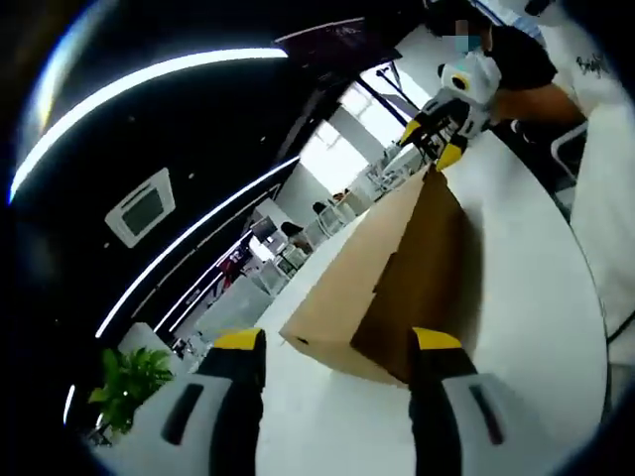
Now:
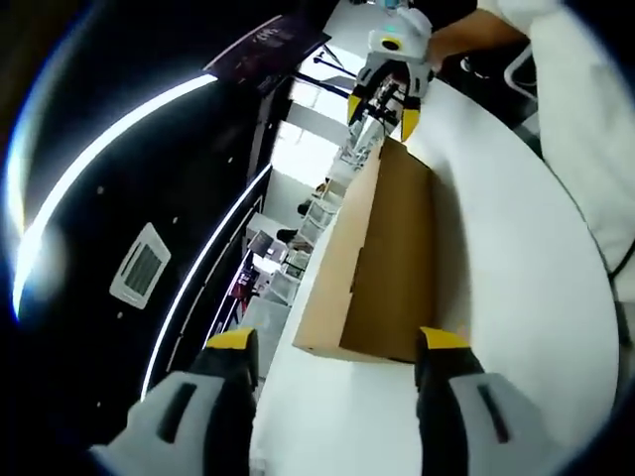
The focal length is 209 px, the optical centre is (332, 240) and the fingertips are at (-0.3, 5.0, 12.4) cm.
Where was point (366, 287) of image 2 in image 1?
[388, 292]
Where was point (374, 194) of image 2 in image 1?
[412, 213]
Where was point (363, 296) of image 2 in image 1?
[383, 300]
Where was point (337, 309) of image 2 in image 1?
[353, 306]
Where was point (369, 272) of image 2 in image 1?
[393, 279]
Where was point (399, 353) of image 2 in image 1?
[397, 366]
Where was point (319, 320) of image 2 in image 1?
[322, 315]
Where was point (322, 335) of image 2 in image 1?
[324, 332]
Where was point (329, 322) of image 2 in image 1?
[339, 318]
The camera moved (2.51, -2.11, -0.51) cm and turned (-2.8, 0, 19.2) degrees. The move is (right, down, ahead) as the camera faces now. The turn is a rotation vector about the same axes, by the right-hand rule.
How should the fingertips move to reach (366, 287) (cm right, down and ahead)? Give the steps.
Same point in image 1: (388, 292)
Lens distortion: small
With the camera's turn undone = (388, 292) rotated by (2.8, 0, -19.2) degrees = (400, 260)
Disparity in x = 400 − 366 = 34 px
Pixels from centre = 400 − 332 = 68 px
Depth = (focal length × move right − pixels from centre × move ahead) / disparity = (209 × 2.51 − 68 × (-0.51)) / 34 = (524.59 − (-34.68)) / 34 = 559.27 / 34 = 16.4 cm
Right of the camera = (x − centre x) × depth / focal length = (366 − 332) × 16.4 / 209 = 2.7 cm
Down from the camera = (y − centre y) × depth / focal length = (287 − 240) × 16.4 / 209 = 3.7 cm
Offset = (right, down, depth) − fingertips = (2.7, 3.7, 16.4) − (-0.3, 5.0, 12.4) = (3.0, -1.3, 4.0) cm
Between the fingers? no
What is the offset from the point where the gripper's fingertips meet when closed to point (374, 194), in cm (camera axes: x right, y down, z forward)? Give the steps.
Same point in image 1: (412, 213)
Lens distortion: too large to triangulate
Estimated depth ≈ 20.7 cm
Right of the camera ≈ 4.3 cm
Down from the camera ≈ -4.7 cm
Offset = (right, down, depth) − fingertips = (4.3, -4.7, 20.7) − (-0.3, 5.0, 12.4) = (4.6, -9.7, 8.3) cm
Between the fingers? no
